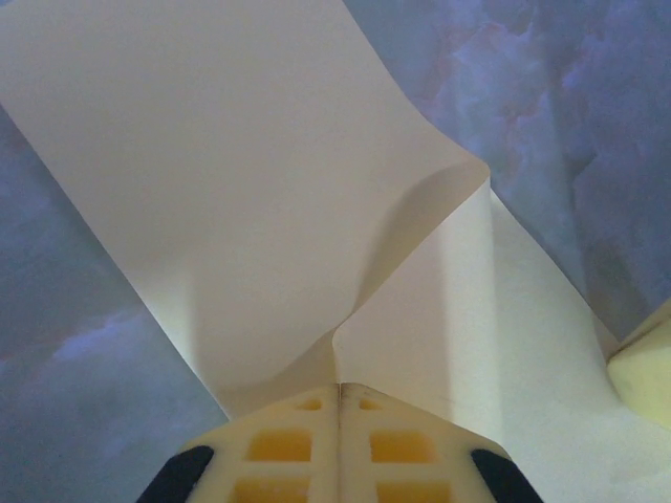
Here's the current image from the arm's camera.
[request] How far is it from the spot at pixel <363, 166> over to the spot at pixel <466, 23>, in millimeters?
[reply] roughly 76 millimeters
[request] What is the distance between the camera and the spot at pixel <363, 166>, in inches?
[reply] roughly 4.7 inches
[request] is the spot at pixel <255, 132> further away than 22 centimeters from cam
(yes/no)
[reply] no
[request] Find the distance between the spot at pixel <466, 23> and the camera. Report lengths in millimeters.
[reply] roughly 149 millimeters
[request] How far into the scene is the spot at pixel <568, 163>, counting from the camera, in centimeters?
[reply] roughly 14.0 centimeters
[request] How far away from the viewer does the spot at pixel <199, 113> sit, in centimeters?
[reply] roughly 11.3 centimeters
